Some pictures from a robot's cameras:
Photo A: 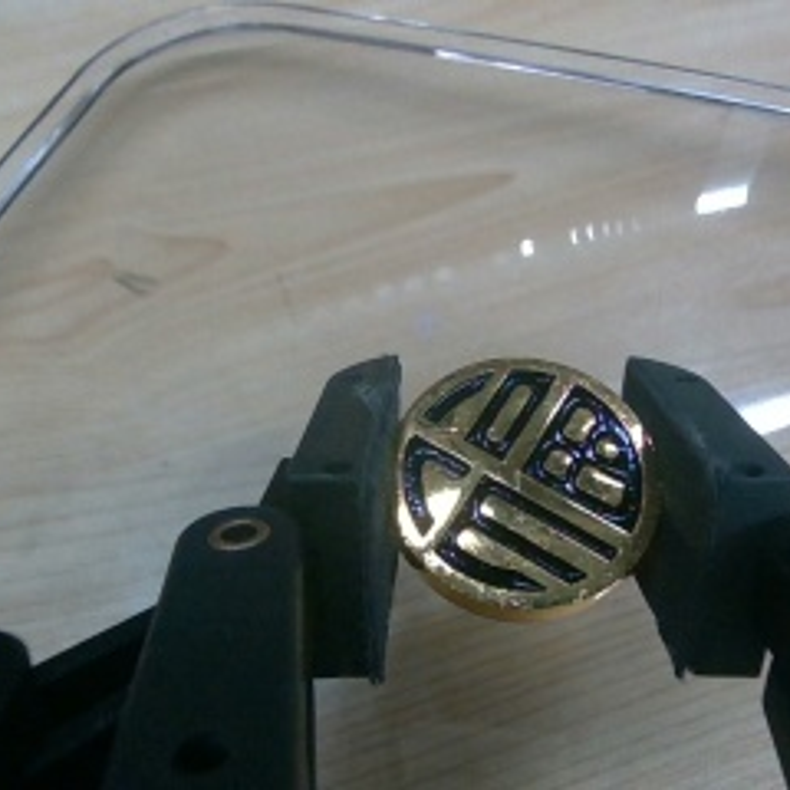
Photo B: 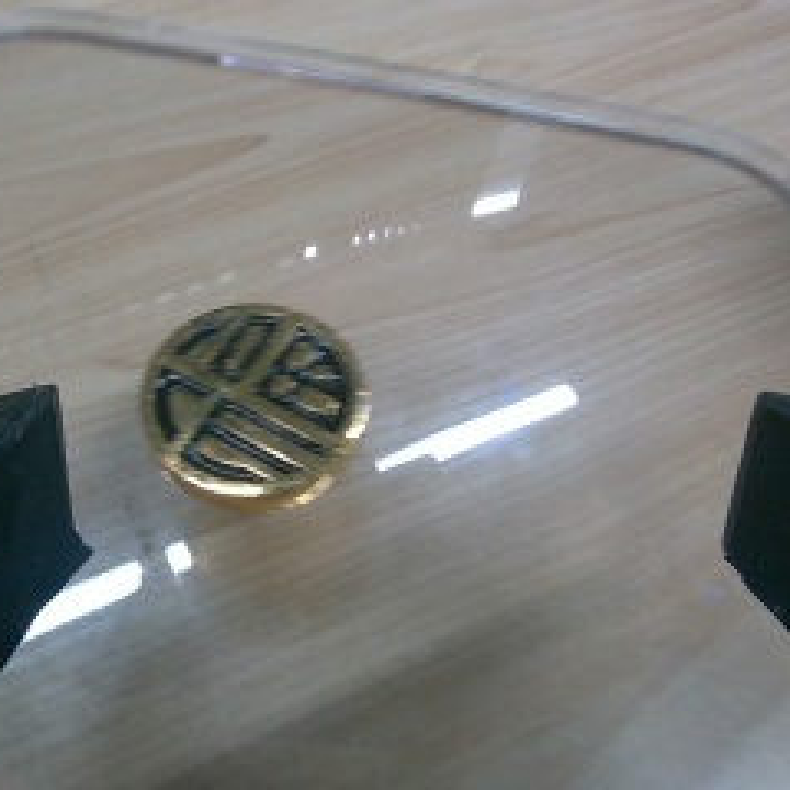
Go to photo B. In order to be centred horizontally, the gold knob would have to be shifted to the right.
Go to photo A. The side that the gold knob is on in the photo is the right.
